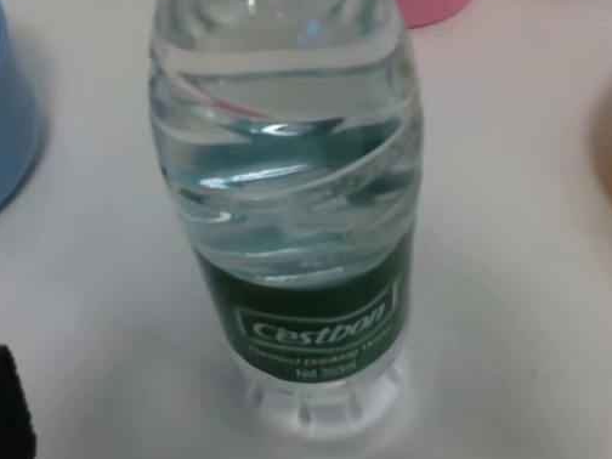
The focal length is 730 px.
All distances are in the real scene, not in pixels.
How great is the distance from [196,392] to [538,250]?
124 millimetres

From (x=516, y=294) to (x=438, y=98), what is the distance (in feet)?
0.305

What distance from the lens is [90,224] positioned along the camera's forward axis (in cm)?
27.3

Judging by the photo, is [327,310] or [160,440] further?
[160,440]

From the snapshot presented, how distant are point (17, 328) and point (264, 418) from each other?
0.090 meters

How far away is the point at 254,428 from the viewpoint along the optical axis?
8.76 inches

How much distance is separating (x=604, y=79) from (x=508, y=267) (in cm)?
10.0

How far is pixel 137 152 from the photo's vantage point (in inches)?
11.51

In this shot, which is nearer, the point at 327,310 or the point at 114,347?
the point at 327,310

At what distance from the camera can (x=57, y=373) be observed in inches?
9.31

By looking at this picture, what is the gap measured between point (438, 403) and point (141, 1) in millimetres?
234

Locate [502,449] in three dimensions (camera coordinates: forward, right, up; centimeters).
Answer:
(21.2, 5.7, -6.4)

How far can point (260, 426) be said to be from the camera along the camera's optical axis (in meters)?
0.222

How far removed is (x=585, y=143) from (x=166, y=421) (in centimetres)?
18.1

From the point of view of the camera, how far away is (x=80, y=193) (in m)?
0.281

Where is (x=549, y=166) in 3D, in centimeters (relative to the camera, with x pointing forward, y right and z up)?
(27.2, 9.1, 2.3)

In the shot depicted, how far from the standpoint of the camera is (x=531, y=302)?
9.47 inches

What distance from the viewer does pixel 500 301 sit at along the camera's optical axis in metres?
0.241

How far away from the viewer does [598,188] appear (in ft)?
0.870

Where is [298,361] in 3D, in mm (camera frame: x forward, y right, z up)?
(173, -2, -31)
